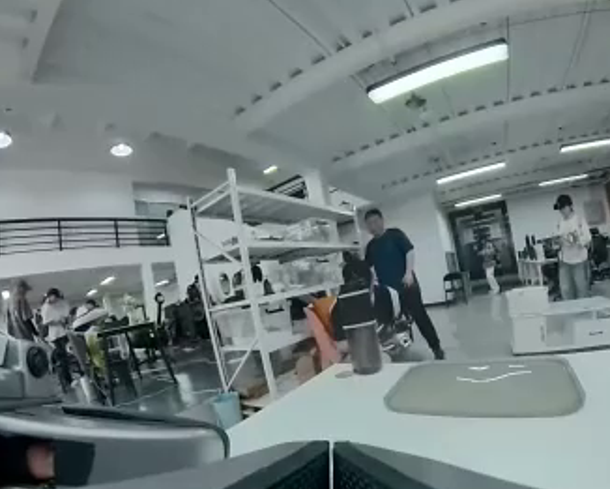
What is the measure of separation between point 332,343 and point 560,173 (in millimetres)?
5889

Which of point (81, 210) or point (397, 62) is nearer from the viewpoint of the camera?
point (397, 62)

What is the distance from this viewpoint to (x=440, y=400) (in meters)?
0.430

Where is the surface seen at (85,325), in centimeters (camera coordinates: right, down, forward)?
(-245.4, 77.6, 266.9)

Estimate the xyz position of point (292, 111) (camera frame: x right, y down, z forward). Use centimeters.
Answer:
(-15.1, -149.0, 314.2)

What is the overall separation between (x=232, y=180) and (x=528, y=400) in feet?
7.098

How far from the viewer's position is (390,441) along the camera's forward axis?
35.7 cm

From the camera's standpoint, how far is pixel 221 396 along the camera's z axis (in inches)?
82.10

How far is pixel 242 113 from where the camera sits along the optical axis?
2.926m

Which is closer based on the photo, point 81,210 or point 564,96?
point 564,96

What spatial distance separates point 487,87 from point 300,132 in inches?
90.55

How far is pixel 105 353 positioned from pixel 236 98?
9.013 feet

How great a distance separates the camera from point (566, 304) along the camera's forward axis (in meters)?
2.023

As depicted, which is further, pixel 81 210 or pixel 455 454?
pixel 81 210

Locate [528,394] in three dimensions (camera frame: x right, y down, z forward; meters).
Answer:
(0.387, 0.245, 0.355)

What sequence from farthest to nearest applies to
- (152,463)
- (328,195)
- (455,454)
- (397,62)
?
(328,195) → (397,62) → (455,454) → (152,463)

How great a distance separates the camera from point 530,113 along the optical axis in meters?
2.936

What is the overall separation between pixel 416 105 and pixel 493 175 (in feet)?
12.414

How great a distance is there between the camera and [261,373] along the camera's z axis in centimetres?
247.4

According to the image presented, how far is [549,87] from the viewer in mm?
2618

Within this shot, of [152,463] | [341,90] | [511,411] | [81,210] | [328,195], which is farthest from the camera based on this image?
[81,210]

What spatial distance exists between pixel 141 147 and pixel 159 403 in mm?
6750

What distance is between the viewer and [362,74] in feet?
8.545
